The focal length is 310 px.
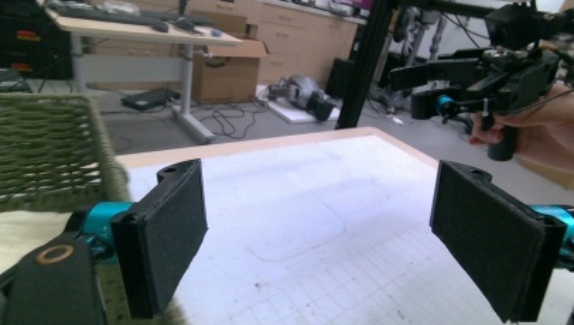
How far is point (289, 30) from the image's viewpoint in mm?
3001

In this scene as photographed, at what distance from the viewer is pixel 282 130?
92.92 inches

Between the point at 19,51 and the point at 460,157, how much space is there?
355.1 cm

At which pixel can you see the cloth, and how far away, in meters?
(17, 233), 0.258 meters

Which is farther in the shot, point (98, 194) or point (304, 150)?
point (304, 150)

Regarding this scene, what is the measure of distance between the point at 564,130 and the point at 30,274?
357mm

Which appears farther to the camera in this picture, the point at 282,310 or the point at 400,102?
the point at 400,102

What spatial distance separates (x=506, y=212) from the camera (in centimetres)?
7.0

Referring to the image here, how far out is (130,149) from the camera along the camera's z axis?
1.719 m

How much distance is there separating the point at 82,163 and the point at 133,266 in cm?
34.1

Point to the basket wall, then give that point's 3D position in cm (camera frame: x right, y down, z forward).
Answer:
(45, 150), at (-25.2, -1.3, 32.0)

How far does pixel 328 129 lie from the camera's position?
2.542 metres

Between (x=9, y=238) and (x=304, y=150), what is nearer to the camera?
(x=9, y=238)

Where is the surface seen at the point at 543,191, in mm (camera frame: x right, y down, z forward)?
(2083, 235, 2454)

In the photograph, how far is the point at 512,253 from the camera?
2.69 inches

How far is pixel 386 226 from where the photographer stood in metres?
0.433

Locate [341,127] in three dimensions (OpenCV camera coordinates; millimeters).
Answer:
(299, -190, 1682)

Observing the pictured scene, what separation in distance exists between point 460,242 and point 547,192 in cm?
314.8

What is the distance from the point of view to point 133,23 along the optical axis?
142.7 cm
